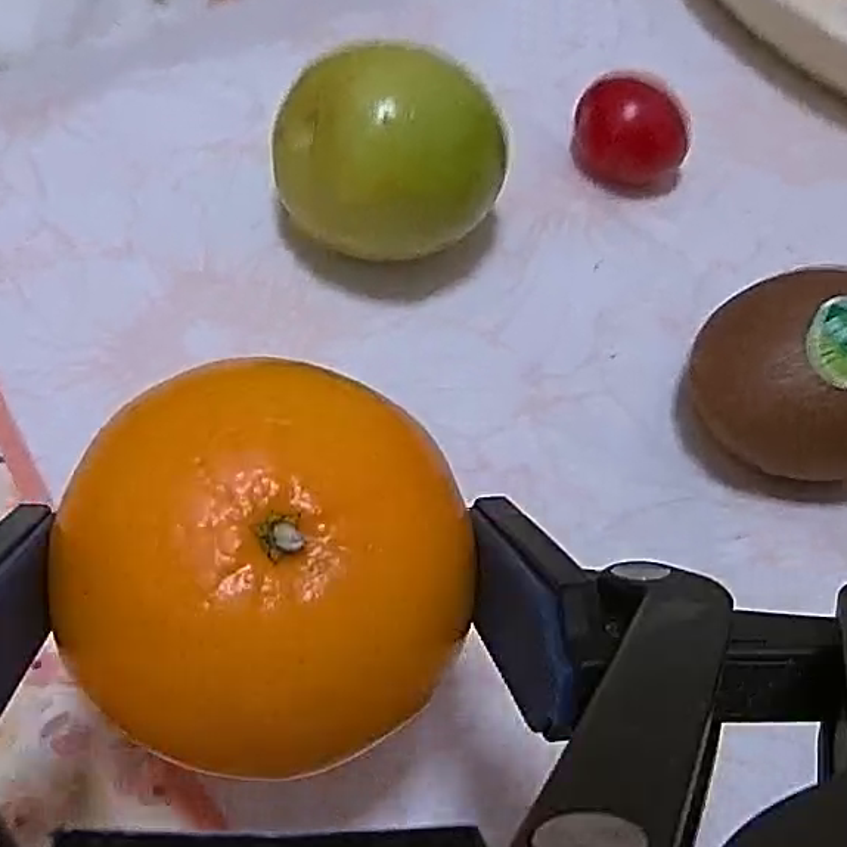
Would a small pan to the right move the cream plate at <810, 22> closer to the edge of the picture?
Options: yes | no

no

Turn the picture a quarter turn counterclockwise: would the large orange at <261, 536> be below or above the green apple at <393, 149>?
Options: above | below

below

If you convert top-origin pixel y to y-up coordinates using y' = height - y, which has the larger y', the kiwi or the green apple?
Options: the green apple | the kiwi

the green apple

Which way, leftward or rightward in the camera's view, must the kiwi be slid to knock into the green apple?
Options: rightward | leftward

leftward

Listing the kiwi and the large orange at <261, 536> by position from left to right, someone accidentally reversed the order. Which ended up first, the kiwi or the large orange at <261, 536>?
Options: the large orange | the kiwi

the kiwi

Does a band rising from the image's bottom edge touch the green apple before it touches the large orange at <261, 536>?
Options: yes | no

no

